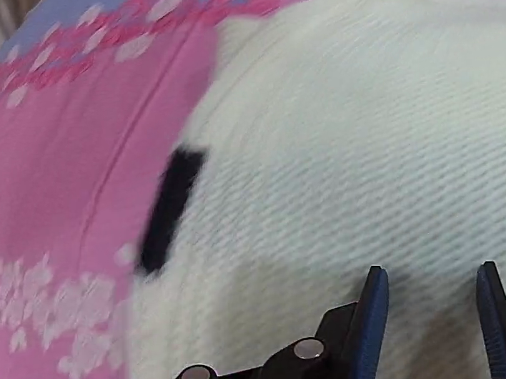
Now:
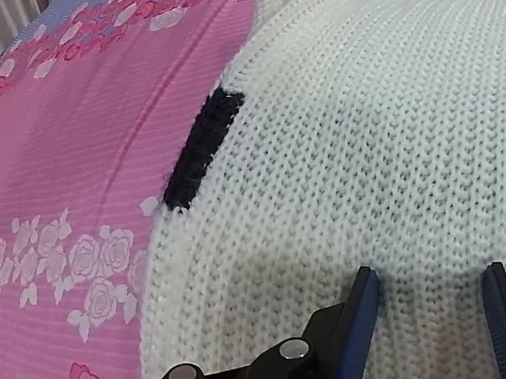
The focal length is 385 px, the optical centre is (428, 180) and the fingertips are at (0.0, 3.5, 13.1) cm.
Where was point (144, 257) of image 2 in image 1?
[126, 306]
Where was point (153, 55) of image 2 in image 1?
[122, 86]
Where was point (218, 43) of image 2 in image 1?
[186, 76]
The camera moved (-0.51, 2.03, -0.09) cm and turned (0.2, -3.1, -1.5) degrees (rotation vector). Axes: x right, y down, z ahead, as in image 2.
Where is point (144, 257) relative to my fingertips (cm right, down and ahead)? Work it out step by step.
Same point in image 1: (126, 306)
Lens distortion: too large to triangulate
Depth by eye ≈ 13.8 cm
Right of the camera ≈ -13.0 cm
Down from the camera ≈ 3.5 cm
From the fingertips = (right, down, depth) - fingertips = (-13.0, 3.5, 13.8) - (0.0, 3.5, 13.1) = (-13.0, 0.0, 0.7) cm
Between the fingers? no
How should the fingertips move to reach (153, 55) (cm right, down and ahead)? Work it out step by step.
Same point in image 1: (122, 86)
Lens distortion: too large to triangulate
Depth by eye ≈ 21.8 cm
Right of the camera ≈ -20.2 cm
Down from the camera ≈ -9.2 cm
From the fingertips = (right, down, depth) - fingertips = (-20.2, -9.2, 21.8) - (0.0, 3.5, 13.1) = (-20.2, -12.7, 8.7) cm
Between the fingers? no
